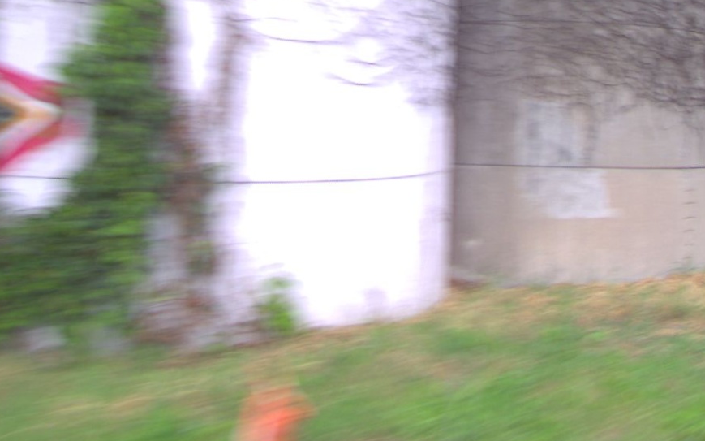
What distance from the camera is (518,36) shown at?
8635mm

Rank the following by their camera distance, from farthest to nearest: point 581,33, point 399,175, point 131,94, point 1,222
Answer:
1. point 581,33
2. point 399,175
3. point 1,222
4. point 131,94

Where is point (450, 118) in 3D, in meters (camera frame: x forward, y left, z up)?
(8.83, -1.07, 1.07)

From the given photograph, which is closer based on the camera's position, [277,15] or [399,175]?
[277,15]

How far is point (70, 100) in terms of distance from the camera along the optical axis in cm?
565

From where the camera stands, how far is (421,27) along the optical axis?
6.90 m

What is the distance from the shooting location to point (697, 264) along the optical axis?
31.1ft

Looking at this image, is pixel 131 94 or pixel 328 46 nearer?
pixel 131 94

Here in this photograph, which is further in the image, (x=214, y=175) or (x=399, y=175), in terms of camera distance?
(x=399, y=175)

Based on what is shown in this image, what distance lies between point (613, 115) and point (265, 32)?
447 centimetres

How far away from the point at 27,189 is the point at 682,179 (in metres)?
7.00

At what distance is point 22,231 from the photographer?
5750 mm

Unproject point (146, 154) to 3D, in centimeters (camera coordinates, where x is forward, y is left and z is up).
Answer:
(545, 141, 43)

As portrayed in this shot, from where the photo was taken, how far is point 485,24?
867 cm

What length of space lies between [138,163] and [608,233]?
18.1ft

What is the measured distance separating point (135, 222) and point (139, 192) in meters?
0.36

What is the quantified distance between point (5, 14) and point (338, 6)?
2532 mm

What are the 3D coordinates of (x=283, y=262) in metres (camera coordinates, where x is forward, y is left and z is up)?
(6.23, 0.53, -0.31)

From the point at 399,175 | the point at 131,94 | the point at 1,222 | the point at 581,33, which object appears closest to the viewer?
the point at 131,94

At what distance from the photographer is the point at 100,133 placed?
557 cm

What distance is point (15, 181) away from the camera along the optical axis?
6001 mm

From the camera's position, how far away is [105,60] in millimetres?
5400

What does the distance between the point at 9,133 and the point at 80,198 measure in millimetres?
859
